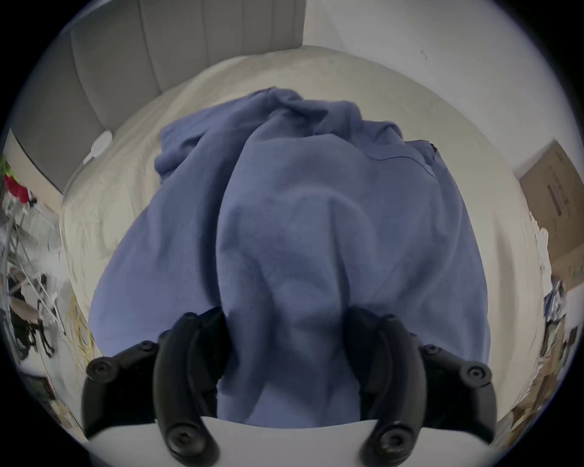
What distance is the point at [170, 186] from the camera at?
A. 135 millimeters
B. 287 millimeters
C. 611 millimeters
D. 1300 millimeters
A
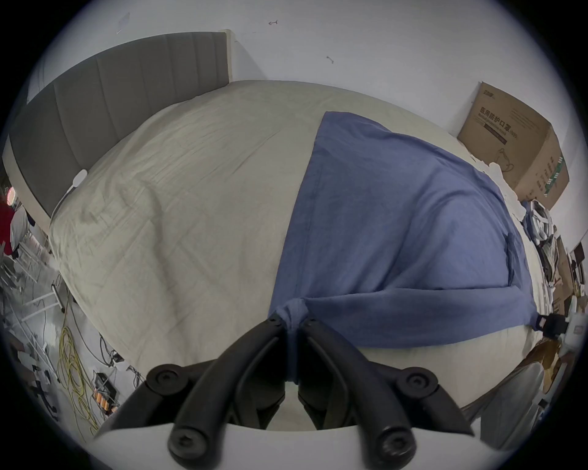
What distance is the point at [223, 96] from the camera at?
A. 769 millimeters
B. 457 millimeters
B
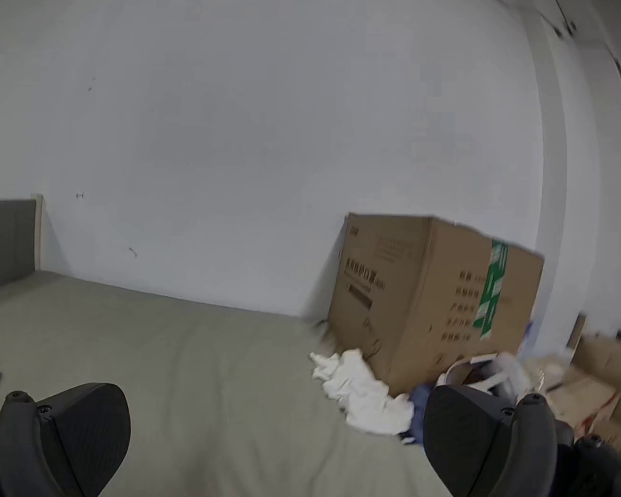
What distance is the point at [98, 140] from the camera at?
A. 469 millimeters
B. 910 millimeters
B
